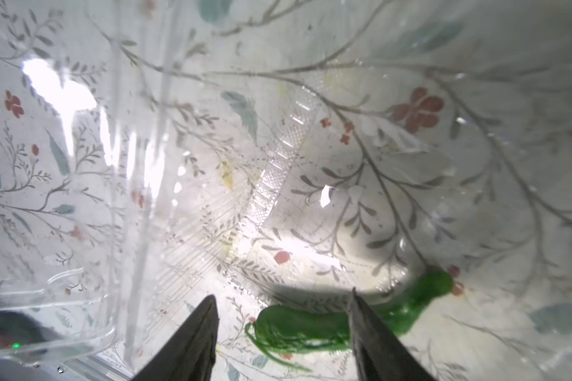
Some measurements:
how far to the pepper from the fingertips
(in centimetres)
roughly 4.3 centimeters
